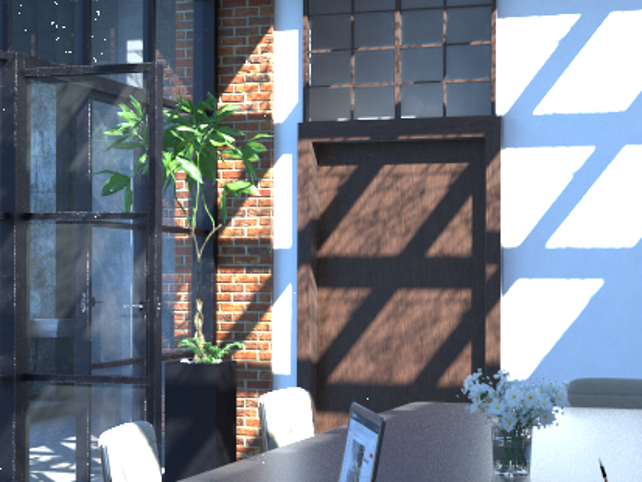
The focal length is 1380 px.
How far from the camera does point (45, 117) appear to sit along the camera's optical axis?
715 cm

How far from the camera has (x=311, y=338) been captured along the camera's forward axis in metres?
9.35

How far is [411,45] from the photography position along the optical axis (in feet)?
30.1

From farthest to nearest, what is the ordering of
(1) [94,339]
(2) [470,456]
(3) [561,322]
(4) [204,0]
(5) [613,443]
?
(4) [204,0]
(3) [561,322]
(1) [94,339]
(5) [613,443]
(2) [470,456]

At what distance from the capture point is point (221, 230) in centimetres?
958

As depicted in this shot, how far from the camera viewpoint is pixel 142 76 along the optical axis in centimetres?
698

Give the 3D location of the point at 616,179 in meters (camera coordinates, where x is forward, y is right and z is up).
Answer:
(8.79, 1.88, 0.39)

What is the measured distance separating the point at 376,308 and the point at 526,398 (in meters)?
5.45

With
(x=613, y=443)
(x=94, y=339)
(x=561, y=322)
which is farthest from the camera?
(x=561, y=322)

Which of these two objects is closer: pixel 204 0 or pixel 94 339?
pixel 94 339

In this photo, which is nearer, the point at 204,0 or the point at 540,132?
the point at 540,132

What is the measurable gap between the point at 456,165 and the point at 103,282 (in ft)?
9.97

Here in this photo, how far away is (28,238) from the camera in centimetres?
716

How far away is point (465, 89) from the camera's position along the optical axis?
9.08 metres

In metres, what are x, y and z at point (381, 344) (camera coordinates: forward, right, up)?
(9.32, 0.41, -0.70)

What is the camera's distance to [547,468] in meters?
4.15

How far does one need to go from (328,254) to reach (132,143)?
2.73m

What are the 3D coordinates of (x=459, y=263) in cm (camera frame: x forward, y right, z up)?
(916, 92, -15)

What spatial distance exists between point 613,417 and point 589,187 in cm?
338

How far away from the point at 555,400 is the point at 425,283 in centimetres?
531

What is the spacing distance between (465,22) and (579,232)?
1.56m

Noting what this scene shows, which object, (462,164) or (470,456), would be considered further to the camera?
(462,164)

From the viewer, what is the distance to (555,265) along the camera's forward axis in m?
8.90
